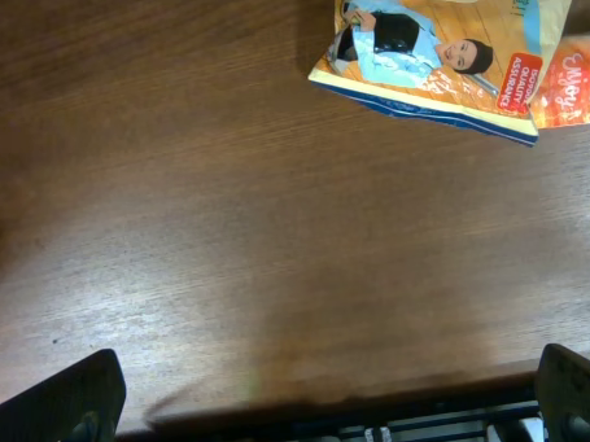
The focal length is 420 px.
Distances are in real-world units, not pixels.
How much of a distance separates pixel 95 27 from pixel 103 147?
3.11 inches

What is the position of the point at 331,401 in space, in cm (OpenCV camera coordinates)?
(3.4, 16.4, 38.1)

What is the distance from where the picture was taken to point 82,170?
1.062 feet

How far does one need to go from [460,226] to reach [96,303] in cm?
30.4

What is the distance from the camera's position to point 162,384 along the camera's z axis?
39.6cm

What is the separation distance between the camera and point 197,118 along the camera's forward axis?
29.8cm

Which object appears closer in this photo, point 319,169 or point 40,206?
point 319,169

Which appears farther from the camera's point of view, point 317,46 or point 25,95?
point 25,95

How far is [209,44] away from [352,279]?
19.6 centimetres

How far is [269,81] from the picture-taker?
0.924 feet

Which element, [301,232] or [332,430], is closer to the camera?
[301,232]

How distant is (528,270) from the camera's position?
0.308m

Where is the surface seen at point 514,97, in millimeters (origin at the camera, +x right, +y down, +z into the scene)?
(112, -63, 205)

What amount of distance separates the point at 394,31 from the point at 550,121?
4.45 inches

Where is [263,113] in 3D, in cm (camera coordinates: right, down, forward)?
(-2.0, -7.3, 29.0)

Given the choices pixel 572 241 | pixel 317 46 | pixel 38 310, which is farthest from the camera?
pixel 38 310

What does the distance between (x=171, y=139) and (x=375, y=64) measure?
15.4 cm

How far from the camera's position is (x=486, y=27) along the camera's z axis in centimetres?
20.0

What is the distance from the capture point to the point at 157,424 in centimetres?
41.8

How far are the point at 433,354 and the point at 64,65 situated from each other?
35.3 centimetres

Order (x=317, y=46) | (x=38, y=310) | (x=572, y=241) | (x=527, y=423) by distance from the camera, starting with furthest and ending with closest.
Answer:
1. (x=38, y=310)
2. (x=527, y=423)
3. (x=572, y=241)
4. (x=317, y=46)

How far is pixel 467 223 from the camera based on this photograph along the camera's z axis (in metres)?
0.301

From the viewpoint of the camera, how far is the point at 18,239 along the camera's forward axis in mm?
353
